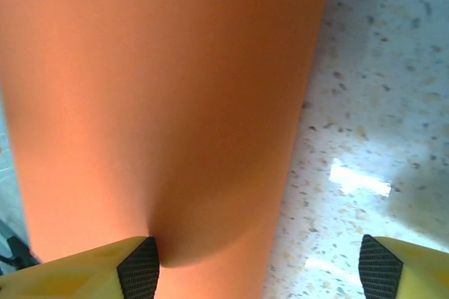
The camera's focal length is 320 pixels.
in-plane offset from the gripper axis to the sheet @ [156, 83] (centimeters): left 2.5 / up 5.0
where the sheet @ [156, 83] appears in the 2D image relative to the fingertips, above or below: above
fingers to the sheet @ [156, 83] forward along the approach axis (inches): 0.2
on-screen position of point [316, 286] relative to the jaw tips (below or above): below
